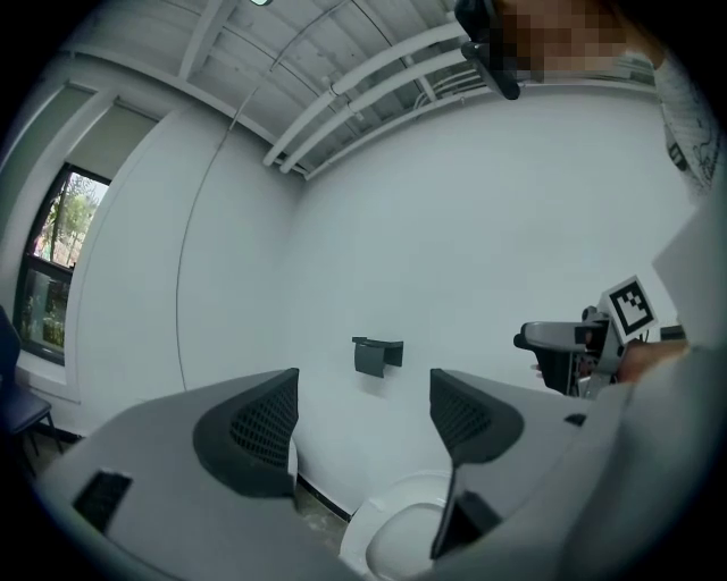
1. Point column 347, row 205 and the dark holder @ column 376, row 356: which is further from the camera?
Point column 347, row 205 is more distant.
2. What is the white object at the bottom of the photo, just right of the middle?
A toilet
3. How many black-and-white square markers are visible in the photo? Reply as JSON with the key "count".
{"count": 1}
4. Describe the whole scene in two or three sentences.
A wide, round camera view shows a room with plain white walls and exposed pipes under the ceiling. Grey gripper jaws with dark textured pads reach in from the bottom, and a person's arm and another device are on the right. There is a window with greenery outside on the left.
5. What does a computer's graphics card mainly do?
It processes and produces the images shown on the screen.
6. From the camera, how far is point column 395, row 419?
Maybe 55.9 centimeters.
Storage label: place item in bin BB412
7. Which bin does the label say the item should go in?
The label says the item should go in bin BB412.
